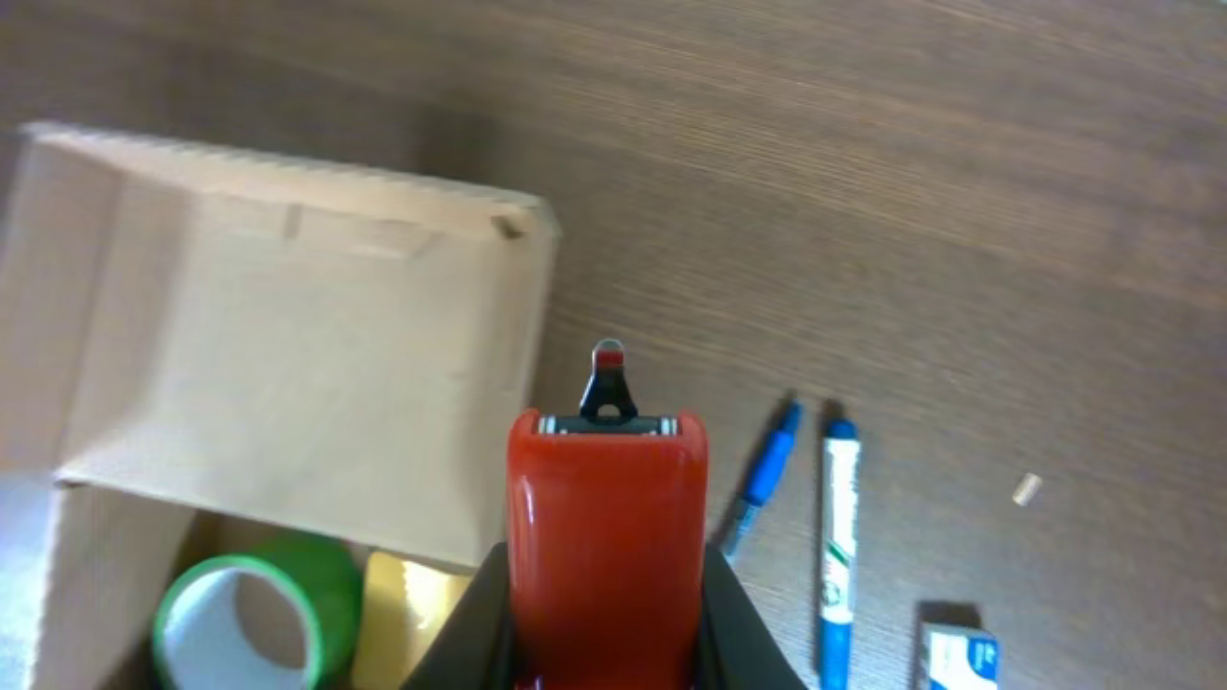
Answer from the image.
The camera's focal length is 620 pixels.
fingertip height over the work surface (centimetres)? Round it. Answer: approx. 24 cm
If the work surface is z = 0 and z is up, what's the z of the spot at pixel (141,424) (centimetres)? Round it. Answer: approx. 10 cm
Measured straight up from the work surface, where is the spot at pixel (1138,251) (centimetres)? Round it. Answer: approx. 0 cm
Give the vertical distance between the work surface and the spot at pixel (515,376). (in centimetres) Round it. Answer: approx. 10 cm
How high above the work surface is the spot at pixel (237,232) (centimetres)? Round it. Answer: approx. 10 cm
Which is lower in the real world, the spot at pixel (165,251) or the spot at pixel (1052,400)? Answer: the spot at pixel (1052,400)
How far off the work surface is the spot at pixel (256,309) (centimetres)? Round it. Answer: approx. 10 cm
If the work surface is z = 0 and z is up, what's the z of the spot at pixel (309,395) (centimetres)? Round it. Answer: approx. 10 cm
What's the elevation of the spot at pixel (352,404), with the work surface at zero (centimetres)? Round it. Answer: approx. 10 cm
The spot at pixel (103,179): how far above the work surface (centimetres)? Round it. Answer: approx. 11 cm
